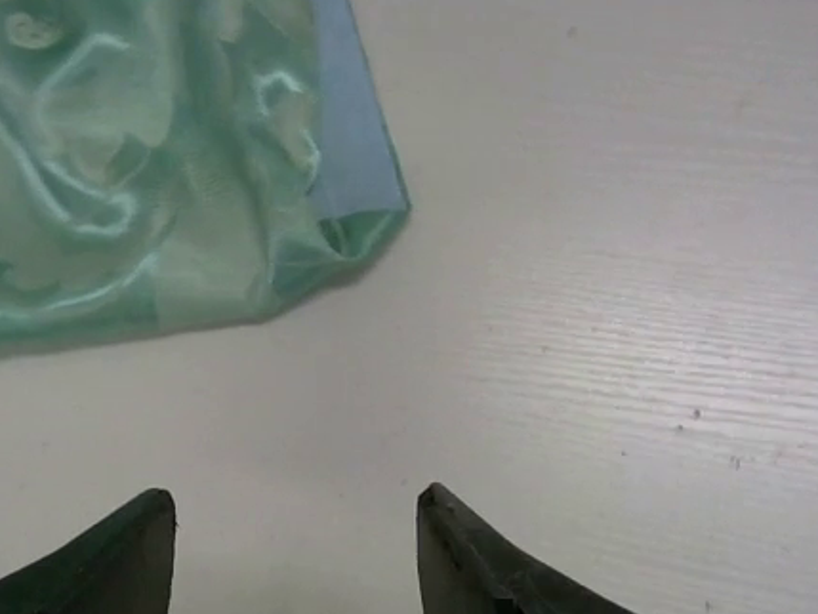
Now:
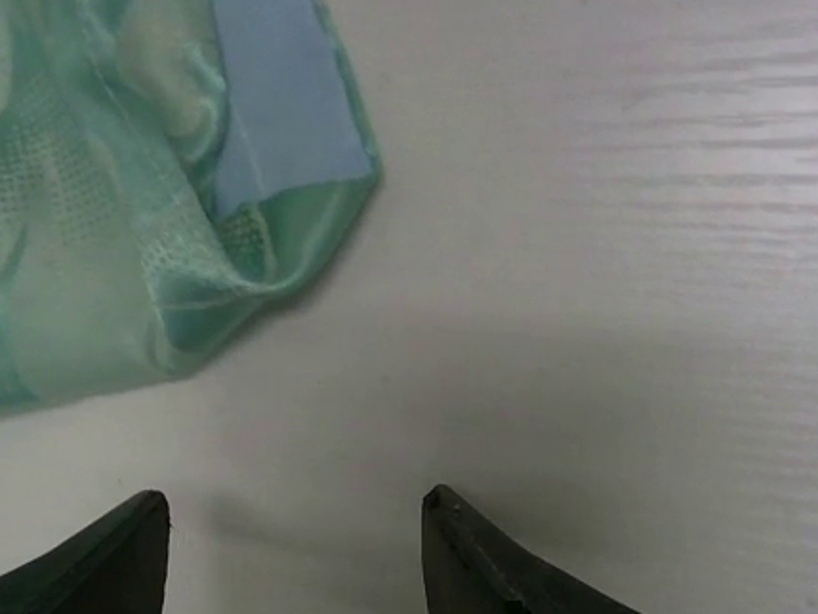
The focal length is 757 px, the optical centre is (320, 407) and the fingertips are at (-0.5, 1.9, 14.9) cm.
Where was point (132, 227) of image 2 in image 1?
[267, 215]
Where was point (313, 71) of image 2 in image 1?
[376, 154]
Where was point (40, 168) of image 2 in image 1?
[186, 181]
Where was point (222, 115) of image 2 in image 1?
[317, 169]
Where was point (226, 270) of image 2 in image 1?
[325, 244]
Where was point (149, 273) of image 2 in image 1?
[275, 240]
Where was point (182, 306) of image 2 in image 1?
[289, 263]
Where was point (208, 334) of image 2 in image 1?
[296, 287]
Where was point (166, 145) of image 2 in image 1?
[294, 175]
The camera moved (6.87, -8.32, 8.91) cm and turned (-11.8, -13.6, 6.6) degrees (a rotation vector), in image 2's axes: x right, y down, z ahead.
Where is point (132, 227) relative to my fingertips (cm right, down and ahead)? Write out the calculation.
Match in image 1: (267, 215)
Lens distortion: small
Without the rotation = (267, 215) rotated by (11.8, 13.6, -6.6) degrees = (418, 32)
Shift in x = 418 - 132 = 286 px
Pixels from centre = 418 - 320 = 98 px
Depth = (focal length * move right - pixels from centre * move ahead) / shift = (757 * 6.87 - 98 * 8.91) / 286 = (5200.59 - 873.18) / 286 = 4327.41 / 286 = 15.1 cm
Right of the camera = (x - centre x) * depth / focal length = (132 - 320) * 15.1 / 757 = -3.8 cm
Down from the camera = (y - centre y) * depth / focal length = (227 - 407) * 15.1 / 757 = -3.6 cm
Offset = (right, down, depth) - fingertips = (-3.8, -3.6, 15.1) - (-0.5, 1.9, 14.9) = (-3.3, -5.5, 0.2) cm
Would the fingertips close on that exact spot? no
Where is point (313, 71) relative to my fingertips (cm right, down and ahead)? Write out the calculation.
Match in image 1: (376, 154)
Lens distortion: small
Without the rotation = (376, 154) rotated by (11.8, 13.6, -6.6) degrees = (535, -69)
Shift in x = 535 - 313 = 222 px
Pixels from centre = 535 - 320 = 215 px
Depth = (focal length * move right - pixels from centre * move ahead) / shift = (757 * 6.87 - 215 * 8.91) / 222 = (5200.59 - 1915.65) / 222 = 3284.94 / 222 = 14.8 cm
Right of the camera = (x - centre x) * depth / focal length = (313 - 320) * 14.8 / 757 = -0.1 cm
Down from the camera = (y - centre y) * depth / focal length = (71 - 407) * 14.8 / 757 = -6.6 cm
Offset = (right, down, depth) - fingertips = (-0.1, -6.6, 14.8) - (-0.5, 1.9, 14.9) = (0.4, -8.5, -0.1) cm
Would the fingertips close on that exact spot? no
